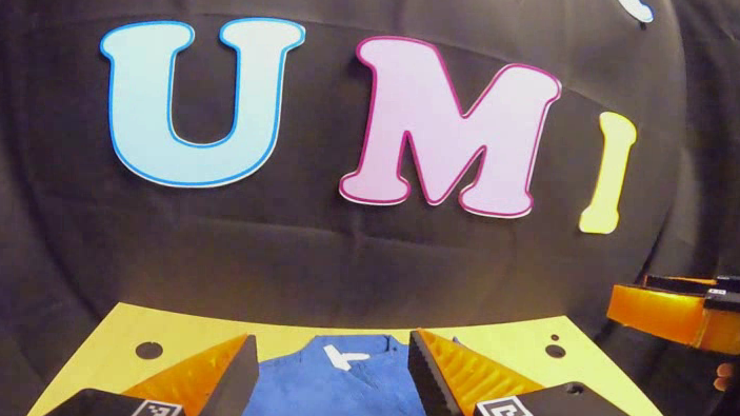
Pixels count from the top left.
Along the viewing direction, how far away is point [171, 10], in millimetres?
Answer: About 391 mm
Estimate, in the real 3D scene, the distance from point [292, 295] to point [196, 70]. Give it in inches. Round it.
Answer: About 20 in
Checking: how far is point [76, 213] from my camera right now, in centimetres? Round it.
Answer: About 48 cm
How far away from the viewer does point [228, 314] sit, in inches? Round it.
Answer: About 25 in
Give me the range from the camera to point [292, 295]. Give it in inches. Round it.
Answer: About 25 in
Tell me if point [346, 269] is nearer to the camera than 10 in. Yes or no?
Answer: No
